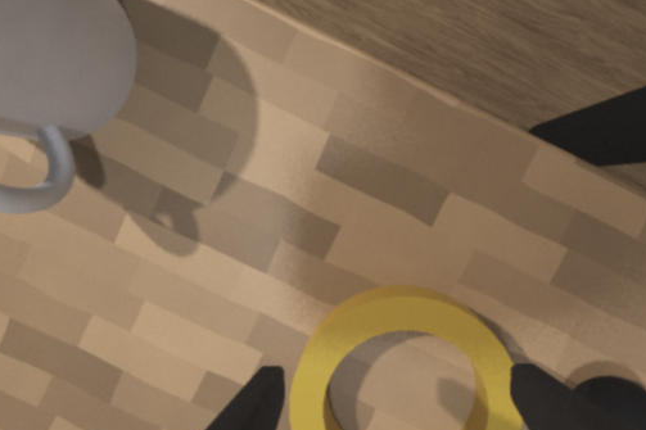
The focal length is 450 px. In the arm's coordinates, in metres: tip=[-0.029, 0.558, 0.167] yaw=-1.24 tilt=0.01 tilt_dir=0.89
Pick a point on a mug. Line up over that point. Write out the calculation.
Mug: pixel (26, 54)
Spot straight below the gripper: (384, 313)
Gap right in the picture ≈ -0.123 m
Gap up in the picture ≈ 0.104 m
Picture right, in the arm's axes = (cos(yaw), sin(yaw)) = (cos(-1.24), sin(-1.24)) = (0.325, -0.946)
Picture up, in the arm's axes = (-sin(yaw), cos(yaw)) = (0.946, 0.325)
Move = gap right × picture right + gap up × picture up = -0.123 × (0.325, -0.946) + 0.104 × (0.946, 0.325) = (0.058, 0.150) m
New position = tip + move = (-0.029, 0.558) + (0.058, 0.150) = (0.029, 0.708) m
Length of the move = √(0.058² + 0.150²) = 0.161 m
Lined up before moving (within 0.02 m)? 0.161 ≥ 0.02, so no
